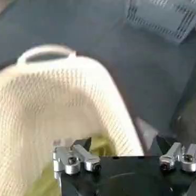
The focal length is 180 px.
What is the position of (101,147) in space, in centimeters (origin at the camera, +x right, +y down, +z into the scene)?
(1.1, 13.6, 48.0)

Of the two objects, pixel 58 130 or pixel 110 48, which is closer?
pixel 58 130

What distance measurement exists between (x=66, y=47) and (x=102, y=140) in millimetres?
538

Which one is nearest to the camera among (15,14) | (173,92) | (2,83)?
(2,83)

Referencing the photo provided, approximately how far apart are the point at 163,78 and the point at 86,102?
38.7 centimetres

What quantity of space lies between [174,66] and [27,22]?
76.0 centimetres

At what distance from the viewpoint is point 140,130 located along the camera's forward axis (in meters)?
0.358

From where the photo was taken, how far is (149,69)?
2.621 feet

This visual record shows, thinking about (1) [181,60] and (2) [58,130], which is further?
(1) [181,60]

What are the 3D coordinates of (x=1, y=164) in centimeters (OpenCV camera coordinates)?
(-19.8, 13.7, 38.4)

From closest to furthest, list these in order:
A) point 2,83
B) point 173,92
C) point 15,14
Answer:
point 2,83 → point 173,92 → point 15,14

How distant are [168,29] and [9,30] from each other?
2.543 feet

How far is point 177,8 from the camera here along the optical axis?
2.495 feet

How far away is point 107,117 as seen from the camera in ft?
1.715

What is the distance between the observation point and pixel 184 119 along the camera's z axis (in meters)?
0.529

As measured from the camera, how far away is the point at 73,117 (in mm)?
605

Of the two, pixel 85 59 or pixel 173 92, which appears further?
pixel 173 92

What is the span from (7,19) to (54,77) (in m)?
0.578

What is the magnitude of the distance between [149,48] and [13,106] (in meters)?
0.682

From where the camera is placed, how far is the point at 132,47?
2.898 ft

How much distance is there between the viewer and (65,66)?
53.8 centimetres

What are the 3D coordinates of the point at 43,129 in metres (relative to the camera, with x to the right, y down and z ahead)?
(-0.170, 0.099, 0.576)

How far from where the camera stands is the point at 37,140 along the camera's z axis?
1.819ft
